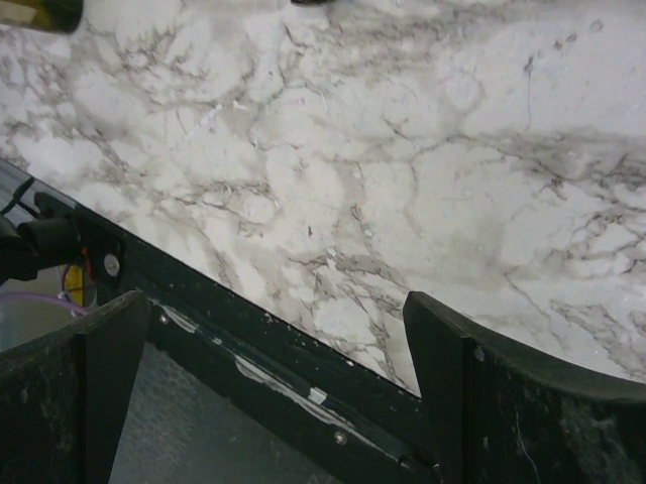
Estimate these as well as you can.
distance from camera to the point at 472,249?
308 mm
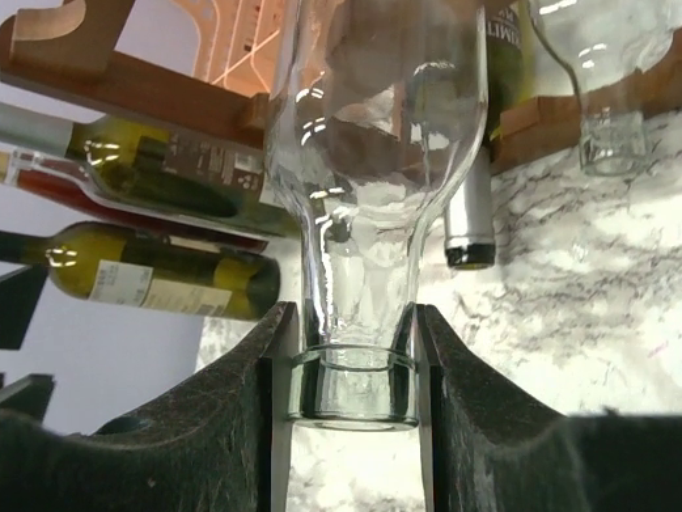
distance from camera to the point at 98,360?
783 mm
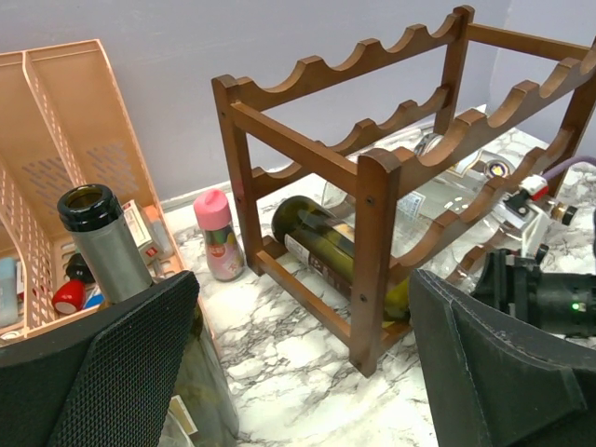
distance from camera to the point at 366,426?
394 mm
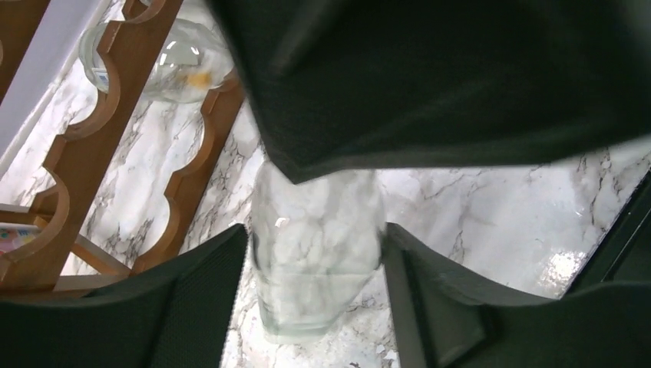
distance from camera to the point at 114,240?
414 mm
